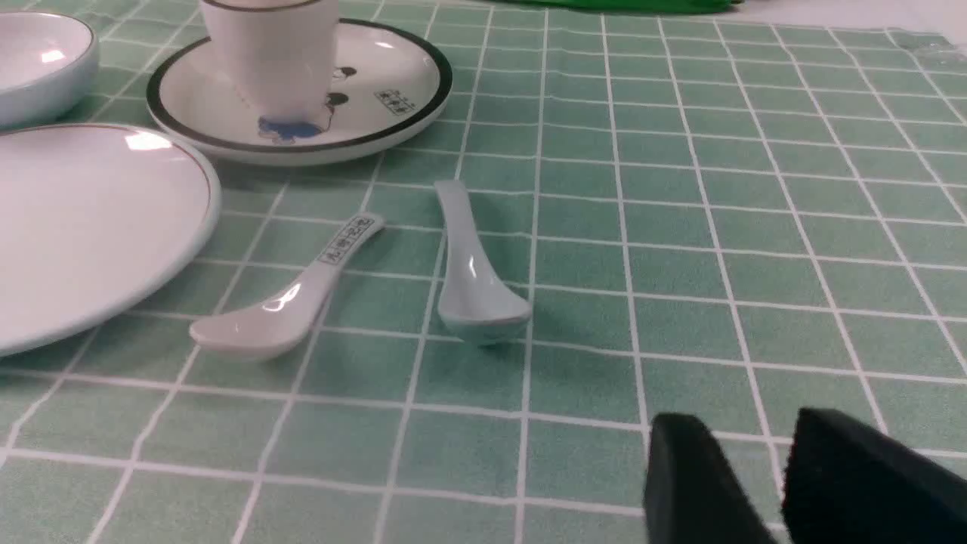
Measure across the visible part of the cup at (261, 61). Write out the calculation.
Actual size ≈ 6.4 cm
Edge pixels: (220, 61), (334, 61)
Size in the image = 334 − 220 = 114 px
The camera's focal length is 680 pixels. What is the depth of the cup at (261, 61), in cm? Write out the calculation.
Depth = focal length × actual size / size in the image = 680 × 6.4 / 114 = 38.2 cm
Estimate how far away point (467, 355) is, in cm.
30.1
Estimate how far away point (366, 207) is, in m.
0.38
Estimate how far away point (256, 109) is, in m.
0.43
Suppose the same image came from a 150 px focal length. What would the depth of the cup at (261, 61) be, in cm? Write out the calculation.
Depth = focal length × actual size / size in the image = 150 × 6.4 / 114 = 8.4 cm
